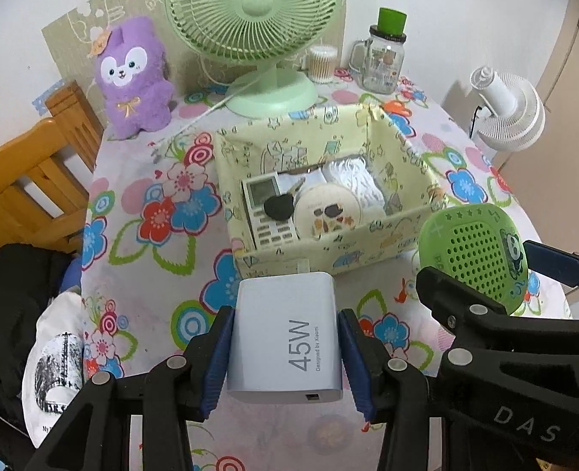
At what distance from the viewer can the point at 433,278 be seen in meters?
0.103

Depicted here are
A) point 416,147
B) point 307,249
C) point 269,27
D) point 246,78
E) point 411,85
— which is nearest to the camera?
point 307,249

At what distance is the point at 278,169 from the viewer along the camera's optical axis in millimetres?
314

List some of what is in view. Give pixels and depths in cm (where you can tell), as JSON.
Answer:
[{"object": "black bag", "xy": [4, 310]}, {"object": "wooden chair", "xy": [13, 190]}, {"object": "green desk fan", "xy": [254, 15]}, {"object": "purple plush", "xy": [132, 75], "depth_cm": 31.1}, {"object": "speaker", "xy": [476, 256], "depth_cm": 11.9}, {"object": "round compact", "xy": [329, 214], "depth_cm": 26.8}]

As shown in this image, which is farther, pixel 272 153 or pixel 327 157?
pixel 327 157

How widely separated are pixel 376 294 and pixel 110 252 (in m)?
0.335

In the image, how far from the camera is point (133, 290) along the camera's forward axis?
0.871 feet

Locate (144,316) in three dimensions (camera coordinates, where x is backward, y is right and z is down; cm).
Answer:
(-25.1, -16.2, 9.0)

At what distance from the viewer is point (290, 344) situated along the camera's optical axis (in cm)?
9.5

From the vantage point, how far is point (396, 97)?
0.462 metres

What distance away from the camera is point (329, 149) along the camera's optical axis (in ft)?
1.018

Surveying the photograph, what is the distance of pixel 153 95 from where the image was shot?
35.2cm

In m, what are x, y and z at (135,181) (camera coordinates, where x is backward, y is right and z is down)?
(-0.346, -0.236, -0.084)

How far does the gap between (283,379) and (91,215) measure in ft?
1.284

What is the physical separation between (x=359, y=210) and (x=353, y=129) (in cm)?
10.9

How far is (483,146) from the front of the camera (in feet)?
2.875

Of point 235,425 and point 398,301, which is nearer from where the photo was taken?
point 235,425

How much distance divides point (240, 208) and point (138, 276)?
16.2 cm
